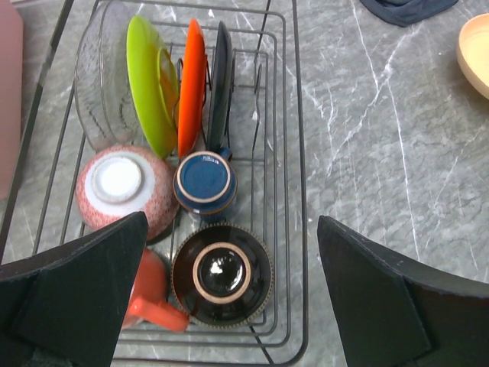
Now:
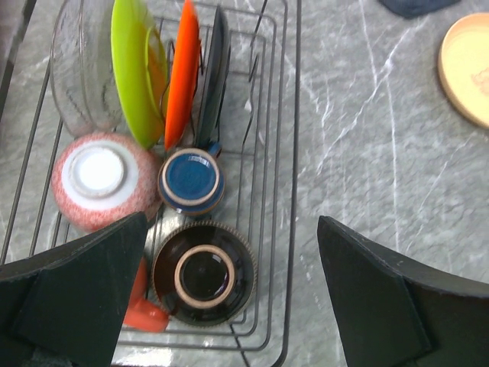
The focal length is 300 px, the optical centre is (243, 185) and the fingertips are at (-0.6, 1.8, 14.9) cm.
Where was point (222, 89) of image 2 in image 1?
[228, 97]
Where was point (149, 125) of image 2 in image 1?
[163, 134]
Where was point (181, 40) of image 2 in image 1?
[189, 53]
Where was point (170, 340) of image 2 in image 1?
[191, 339]
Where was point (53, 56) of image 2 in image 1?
[77, 75]
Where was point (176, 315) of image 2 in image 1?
[196, 315]
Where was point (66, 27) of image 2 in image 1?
[87, 50]
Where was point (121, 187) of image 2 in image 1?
[139, 193]
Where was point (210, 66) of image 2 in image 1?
[216, 76]
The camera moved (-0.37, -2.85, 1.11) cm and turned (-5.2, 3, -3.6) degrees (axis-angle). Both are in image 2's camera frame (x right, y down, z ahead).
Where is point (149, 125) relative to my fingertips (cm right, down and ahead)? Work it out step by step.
Match in image 1: (163, 134)
Lens distortion: small
Corrected for the turn = (163, 134) rotated by (5.2, -3, 3.6) degrees = (148, 99)
Parallax in y = 99 - 125 = -26 px
Pixels from centre = 99 - 185 = -86 px
Depth = (focal length * move down - pixels from centre * move ahead) / parallax = (300 * (-2.85) - (-86) * 1.11) / (-26) = (-855 - (-95.46)) / (-26) = -759.54 / (-26) = 29.2 cm
Right of the camera = (x - centre x) * depth / focal length = (149 - 243) * 29.2 / 300 = -9.1 cm
Down from the camera = (y - centre y) * depth / focal length = (125 - 185) * 29.2 / 300 = -5.8 cm
From the fingertips = (right, down, depth) - fingertips = (-9.1, -5.8, 29.2) - (-0.6, 1.8, 14.9) = (-8.5, -7.6, 14.3) cm
Is that point where the fingertips would close? no
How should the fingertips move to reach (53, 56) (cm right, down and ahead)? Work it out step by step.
Match in image 1: (77, 75)
Lens distortion: small
Corrected for the turn = (77, 75) rotated by (5.2, -3, 3.6) degrees = (57, 27)
Parallax in y = 27 - 56 = -29 px
Pixels from centre = 27 - 185 = -158 px
Depth = (focal length * move down - pixels from centre * move ahead) / parallax = (300 * (-2.85) - (-158) * 1.11) / (-29) = (-855 - (-175.38)) / (-29) = -679.62 / (-29) = 23.4 cm
Right of the camera ~ -15.0 cm
Down from the camera ~ -10.2 cm
From the fingertips = (right, down, depth) - fingertips = (-15.0, -10.2, 23.4) - (-0.6, 1.8, 14.9) = (-14.4, -12.0, 8.5) cm
Is that point where the fingertips would close? no
